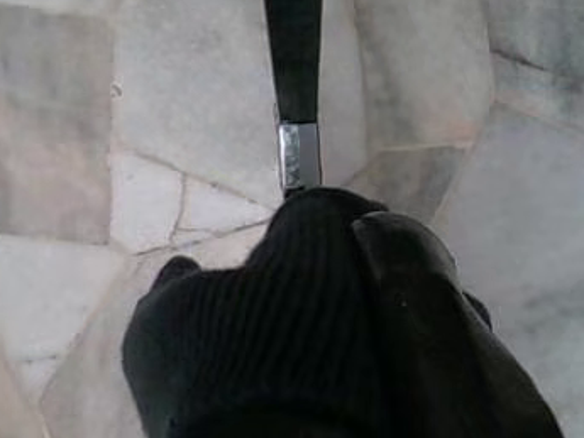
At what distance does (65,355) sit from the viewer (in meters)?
0.653

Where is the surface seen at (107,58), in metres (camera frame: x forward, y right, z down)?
(0.713, -0.194, -0.168)

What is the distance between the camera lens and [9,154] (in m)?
0.696

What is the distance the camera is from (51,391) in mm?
646

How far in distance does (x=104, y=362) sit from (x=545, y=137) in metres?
0.482

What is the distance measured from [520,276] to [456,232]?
2.84 inches

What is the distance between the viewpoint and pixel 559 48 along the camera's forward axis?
70.5 centimetres

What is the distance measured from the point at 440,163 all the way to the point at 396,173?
0.144 ft

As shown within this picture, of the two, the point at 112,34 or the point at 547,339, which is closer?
the point at 547,339

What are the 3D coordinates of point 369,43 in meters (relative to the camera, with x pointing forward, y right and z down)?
(0.707, 0.078, -0.177)

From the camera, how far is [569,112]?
69.2 cm

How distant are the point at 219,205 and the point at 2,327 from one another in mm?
248

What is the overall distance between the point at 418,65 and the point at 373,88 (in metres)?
0.052

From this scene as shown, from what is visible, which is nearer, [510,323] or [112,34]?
[510,323]

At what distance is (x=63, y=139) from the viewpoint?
697mm

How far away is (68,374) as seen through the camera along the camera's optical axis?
0.649 metres

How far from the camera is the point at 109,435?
0.637 m

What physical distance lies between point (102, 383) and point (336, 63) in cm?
39.3

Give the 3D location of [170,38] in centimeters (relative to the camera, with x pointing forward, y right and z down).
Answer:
(71.4, -12.7, -18.8)

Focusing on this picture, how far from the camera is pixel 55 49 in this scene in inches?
28.25
